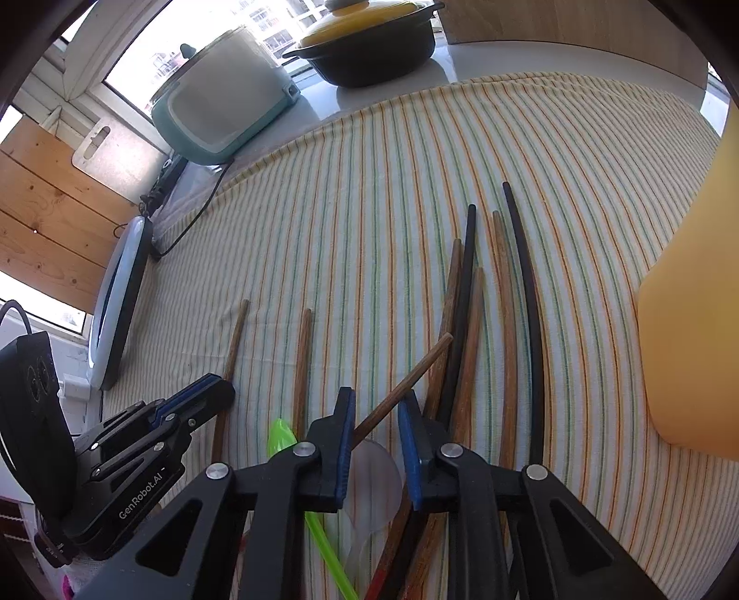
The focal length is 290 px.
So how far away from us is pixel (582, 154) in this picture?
~0.126 metres

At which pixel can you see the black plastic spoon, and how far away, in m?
not visible

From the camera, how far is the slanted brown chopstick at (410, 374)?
~0.119 metres

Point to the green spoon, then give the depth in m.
(281, 434), 0.140 metres

